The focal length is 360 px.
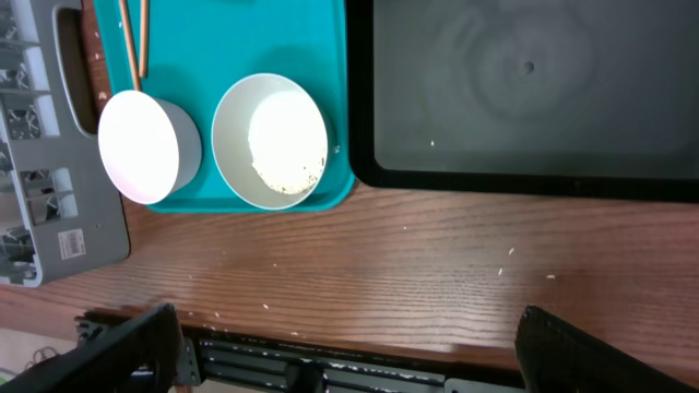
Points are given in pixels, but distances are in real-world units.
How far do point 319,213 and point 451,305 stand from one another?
0.510 ft

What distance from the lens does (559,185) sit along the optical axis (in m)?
0.271

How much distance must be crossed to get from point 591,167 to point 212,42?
1.208ft

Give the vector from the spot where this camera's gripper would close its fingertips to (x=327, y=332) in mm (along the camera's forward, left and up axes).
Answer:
(296, 21, -117)

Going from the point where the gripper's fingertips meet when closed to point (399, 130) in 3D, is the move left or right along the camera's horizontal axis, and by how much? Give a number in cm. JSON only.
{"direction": "right", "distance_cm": 4.7}

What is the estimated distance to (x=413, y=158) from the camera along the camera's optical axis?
0.314 m

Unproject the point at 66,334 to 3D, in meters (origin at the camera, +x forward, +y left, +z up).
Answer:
(0.589, 0.470, -0.234)

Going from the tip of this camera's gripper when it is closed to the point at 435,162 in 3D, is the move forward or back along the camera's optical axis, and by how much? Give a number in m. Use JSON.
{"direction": "forward", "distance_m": 0.212}

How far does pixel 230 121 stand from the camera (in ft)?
1.115

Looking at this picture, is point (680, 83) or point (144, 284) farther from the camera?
point (144, 284)

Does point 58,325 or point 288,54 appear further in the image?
point 58,325

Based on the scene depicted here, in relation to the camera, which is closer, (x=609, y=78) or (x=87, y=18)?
(x=609, y=78)

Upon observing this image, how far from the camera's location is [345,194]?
33.3 cm

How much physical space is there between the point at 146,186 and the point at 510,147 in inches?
14.72

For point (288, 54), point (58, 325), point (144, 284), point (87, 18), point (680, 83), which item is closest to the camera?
point (680, 83)

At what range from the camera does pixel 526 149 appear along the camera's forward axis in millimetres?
280

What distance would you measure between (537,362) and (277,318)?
366mm

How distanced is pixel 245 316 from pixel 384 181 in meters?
0.250

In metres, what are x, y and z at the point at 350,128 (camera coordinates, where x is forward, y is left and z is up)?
(0.314, -0.003, 0.059)

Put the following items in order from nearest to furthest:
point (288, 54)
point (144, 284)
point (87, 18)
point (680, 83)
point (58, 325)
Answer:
point (680, 83) < point (288, 54) < point (87, 18) < point (144, 284) < point (58, 325)

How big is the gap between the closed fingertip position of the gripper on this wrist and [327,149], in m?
0.225

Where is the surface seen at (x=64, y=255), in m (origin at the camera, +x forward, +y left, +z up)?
(0.408, 0.327, -0.071)

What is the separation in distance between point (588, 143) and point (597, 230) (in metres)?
0.069

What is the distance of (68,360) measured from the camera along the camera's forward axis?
0.064 metres

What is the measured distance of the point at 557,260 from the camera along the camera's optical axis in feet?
0.949

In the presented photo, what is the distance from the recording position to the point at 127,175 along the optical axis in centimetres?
39.9

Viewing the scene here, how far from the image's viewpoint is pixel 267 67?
0.350 meters
